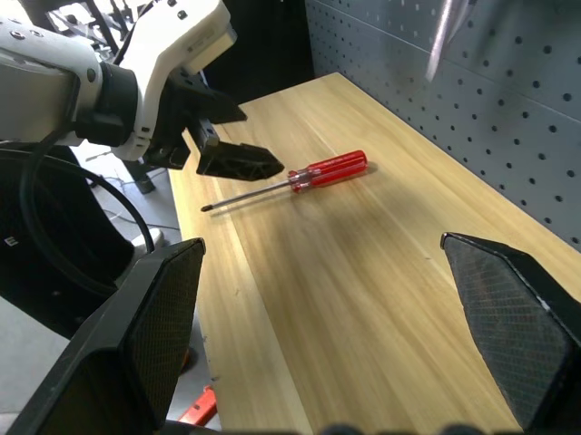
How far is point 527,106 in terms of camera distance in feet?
0.853

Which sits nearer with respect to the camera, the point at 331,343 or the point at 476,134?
the point at 331,343

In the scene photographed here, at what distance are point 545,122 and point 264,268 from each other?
24.0cm

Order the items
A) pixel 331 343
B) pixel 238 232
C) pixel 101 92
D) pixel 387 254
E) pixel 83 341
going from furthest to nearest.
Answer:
1. pixel 238 232
2. pixel 387 254
3. pixel 331 343
4. pixel 101 92
5. pixel 83 341

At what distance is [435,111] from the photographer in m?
0.366

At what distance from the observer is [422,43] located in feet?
1.131

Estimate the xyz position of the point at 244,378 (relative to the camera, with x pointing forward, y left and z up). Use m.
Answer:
(0.252, 0.029, -0.113)

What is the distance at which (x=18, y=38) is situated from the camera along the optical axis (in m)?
0.178

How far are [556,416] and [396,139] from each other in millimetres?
374

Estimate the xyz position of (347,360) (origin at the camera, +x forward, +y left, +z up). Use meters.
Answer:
(0.245, -0.042, -0.097)

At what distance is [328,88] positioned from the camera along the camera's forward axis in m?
0.526

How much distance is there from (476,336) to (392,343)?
16.9 centimetres

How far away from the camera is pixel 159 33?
0.209 metres

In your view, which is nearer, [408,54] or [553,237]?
[553,237]

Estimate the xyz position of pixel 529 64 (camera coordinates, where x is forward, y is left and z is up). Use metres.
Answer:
(0.245, -0.169, 0.107)

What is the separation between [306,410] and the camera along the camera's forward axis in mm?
229

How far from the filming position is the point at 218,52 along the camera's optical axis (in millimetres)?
220

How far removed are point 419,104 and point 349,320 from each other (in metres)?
0.255

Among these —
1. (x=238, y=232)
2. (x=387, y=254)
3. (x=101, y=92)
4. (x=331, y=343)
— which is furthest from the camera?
(x=238, y=232)

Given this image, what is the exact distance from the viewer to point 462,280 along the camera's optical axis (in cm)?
9.6

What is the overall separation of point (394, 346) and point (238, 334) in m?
0.115

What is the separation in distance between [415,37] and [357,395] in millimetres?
330

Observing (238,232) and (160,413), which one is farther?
(238,232)
